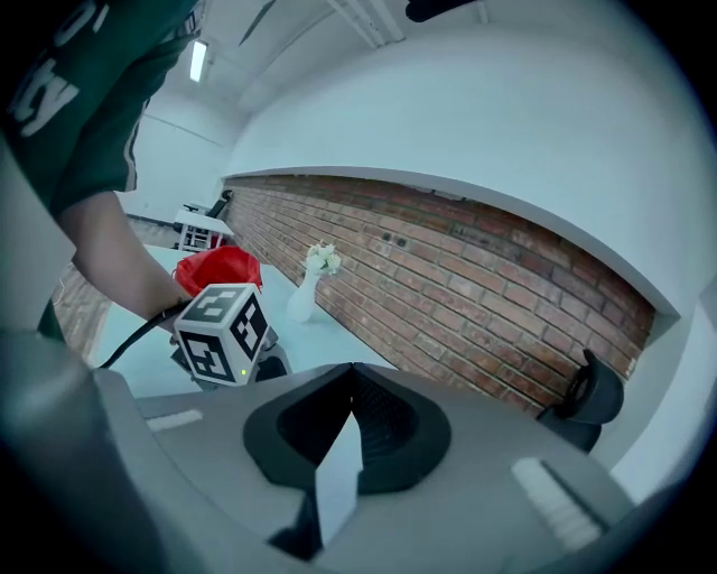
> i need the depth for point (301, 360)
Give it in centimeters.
46.2 cm
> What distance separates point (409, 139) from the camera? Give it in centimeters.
51.8 cm
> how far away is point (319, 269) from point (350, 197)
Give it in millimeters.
483 mm
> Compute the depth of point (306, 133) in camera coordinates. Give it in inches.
36.7 in
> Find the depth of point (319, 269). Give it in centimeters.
56.3 cm
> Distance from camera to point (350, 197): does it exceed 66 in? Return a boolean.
False
